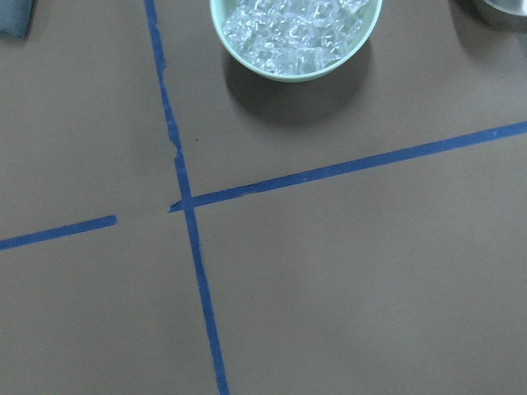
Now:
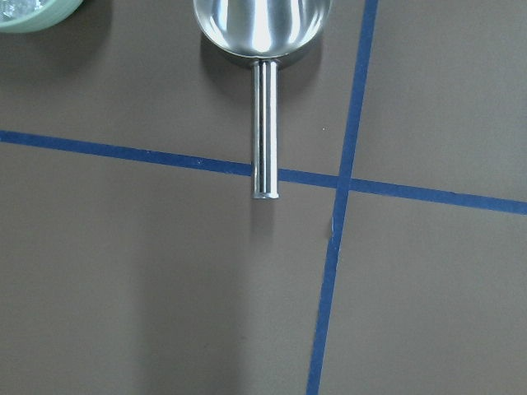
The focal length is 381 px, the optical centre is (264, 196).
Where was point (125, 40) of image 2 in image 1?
[389, 56]
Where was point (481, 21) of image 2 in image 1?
out of view
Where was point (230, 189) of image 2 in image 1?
out of view
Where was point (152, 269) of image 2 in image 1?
[488, 242]
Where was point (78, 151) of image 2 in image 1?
[381, 164]
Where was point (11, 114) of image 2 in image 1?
[311, 154]
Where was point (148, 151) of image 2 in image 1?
[445, 140]
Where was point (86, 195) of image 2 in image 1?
[402, 199]
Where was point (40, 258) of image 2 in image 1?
[380, 270]
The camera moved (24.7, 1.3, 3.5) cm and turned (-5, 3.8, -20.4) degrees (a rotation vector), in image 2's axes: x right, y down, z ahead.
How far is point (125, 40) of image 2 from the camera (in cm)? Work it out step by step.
Match in image 1: (389, 56)
Lens distortion: small
Without the rotation = (389, 56) rotated by (5, -3.8, 20.4) degrees = (412, 71)
Shift in x = 412 - 125 = 287 px
Pixels from centre = 412 - 264 = 148 px
Depth = (focal length * move right - pixels from centre * move ahead) / shift = (381 * 24.7 - 148 * 3.5) / 287 = (9410.7 - 518) / 287 = 8892.7 / 287 = 31.0 cm
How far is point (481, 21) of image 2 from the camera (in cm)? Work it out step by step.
Match in image 1: out of view, so can't triangulate
Estimated depth ~ 29.7 cm
